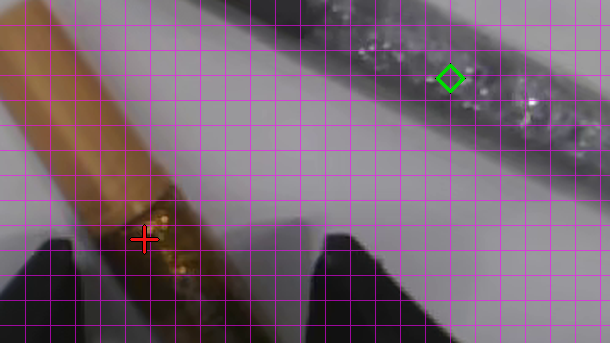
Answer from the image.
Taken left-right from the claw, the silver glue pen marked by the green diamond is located 4 cm to the right.
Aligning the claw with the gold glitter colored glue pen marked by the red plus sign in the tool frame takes 1 cm to the left and 1 cm up.
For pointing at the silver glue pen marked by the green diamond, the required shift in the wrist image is up.
